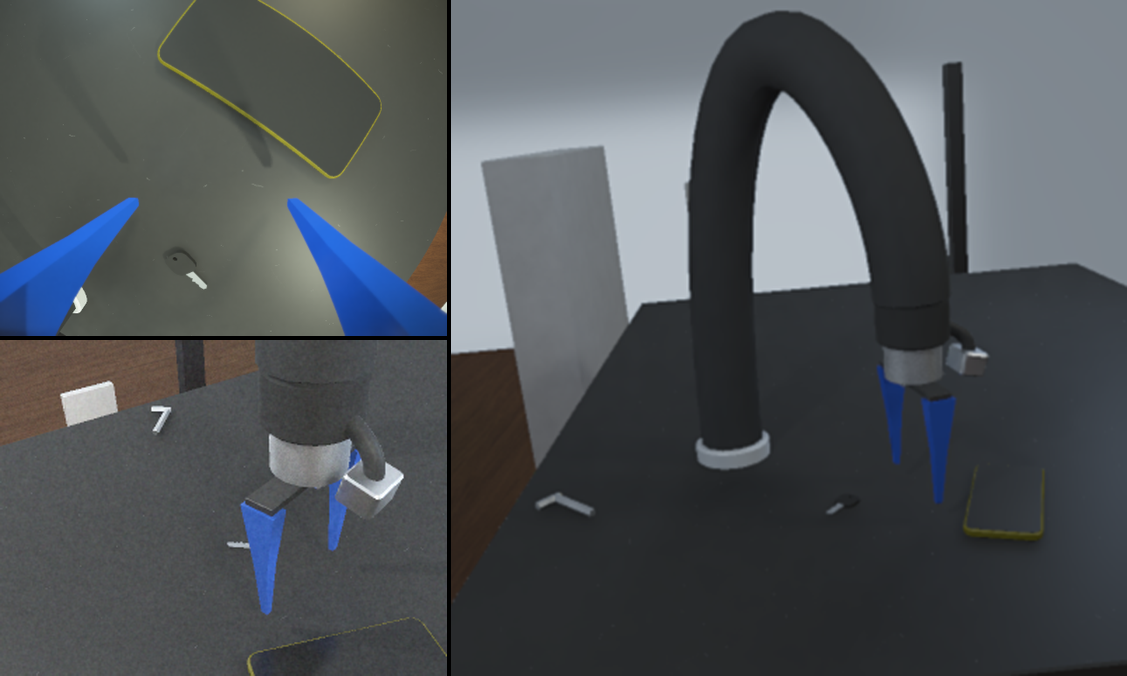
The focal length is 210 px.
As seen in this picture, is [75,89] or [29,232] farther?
[29,232]

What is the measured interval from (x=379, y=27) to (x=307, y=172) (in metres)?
0.14

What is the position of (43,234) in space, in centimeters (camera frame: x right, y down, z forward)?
(-21.4, 7.9, 17.1)

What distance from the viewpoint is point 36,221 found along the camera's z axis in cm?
16.7

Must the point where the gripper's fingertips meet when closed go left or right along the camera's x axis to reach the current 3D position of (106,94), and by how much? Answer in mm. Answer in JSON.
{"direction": "left", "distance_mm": 78}

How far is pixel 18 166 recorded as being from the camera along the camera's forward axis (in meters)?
0.15

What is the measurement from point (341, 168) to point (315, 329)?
213 millimetres

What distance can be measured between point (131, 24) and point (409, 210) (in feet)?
0.95

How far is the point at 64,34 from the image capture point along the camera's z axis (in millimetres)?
116

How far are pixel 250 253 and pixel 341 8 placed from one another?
0.21 metres

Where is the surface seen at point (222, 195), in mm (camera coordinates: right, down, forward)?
(0, 19, 145)

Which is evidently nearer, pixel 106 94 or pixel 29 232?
pixel 106 94

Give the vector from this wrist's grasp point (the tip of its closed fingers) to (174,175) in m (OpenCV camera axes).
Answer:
(-0.027, -0.016, 0.020)

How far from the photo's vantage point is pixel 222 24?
10.8cm

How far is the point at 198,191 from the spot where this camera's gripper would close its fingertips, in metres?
0.03

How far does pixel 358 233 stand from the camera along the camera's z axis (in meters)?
0.15

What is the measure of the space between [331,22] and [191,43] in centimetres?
10.1

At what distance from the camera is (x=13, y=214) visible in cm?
17.0

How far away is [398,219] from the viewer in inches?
5.67

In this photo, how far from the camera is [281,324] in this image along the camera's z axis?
18.2 cm

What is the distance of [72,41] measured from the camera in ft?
0.39

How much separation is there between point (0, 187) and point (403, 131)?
453mm

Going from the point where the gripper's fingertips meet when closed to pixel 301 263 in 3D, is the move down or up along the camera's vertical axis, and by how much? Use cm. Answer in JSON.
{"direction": "down", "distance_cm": 6.1}

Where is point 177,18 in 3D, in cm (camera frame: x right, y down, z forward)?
(-3.2, -10.2, 11.4)
